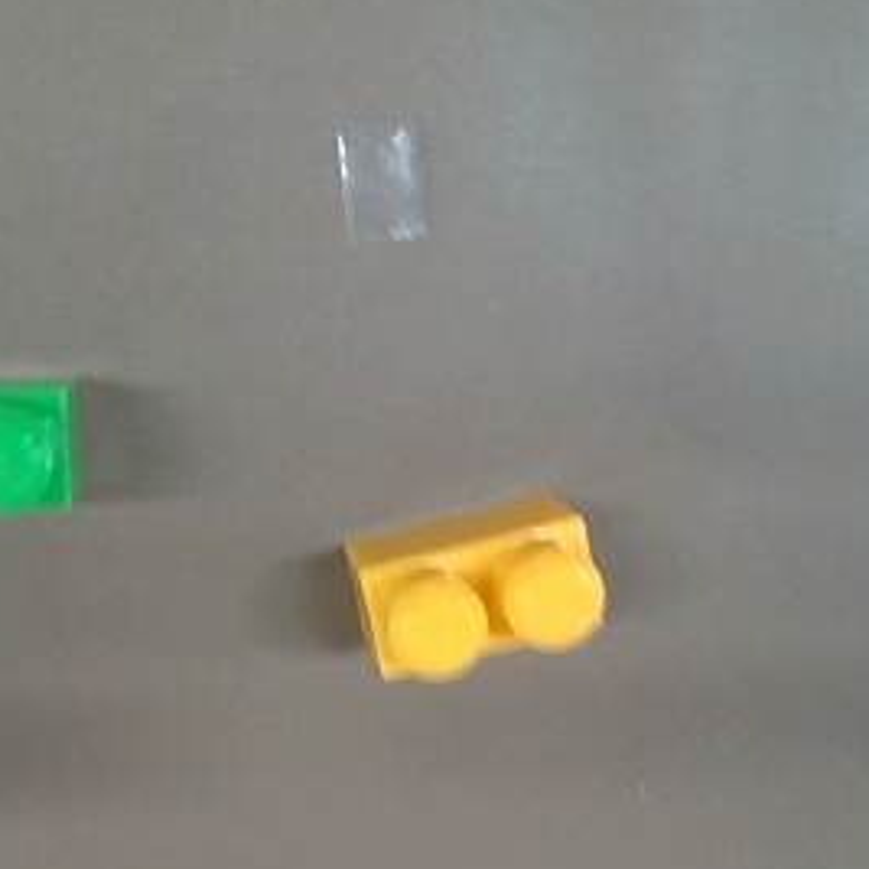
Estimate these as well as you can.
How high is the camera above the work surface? The camera is 35.7 centimeters above the work surface.
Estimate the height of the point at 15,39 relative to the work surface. Measured up from the work surface, the point at 15,39 is at 0.0 centimeters.
